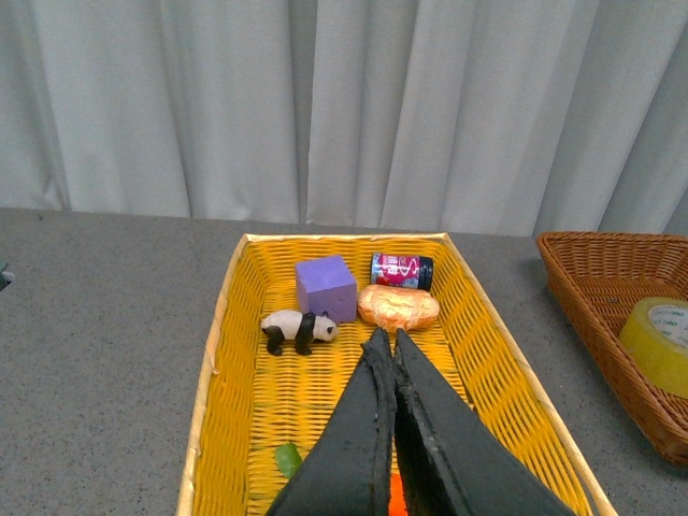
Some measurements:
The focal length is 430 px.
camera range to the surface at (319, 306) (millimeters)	477
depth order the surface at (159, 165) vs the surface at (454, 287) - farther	surface at (159, 165)
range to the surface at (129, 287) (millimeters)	561
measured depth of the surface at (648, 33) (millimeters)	578
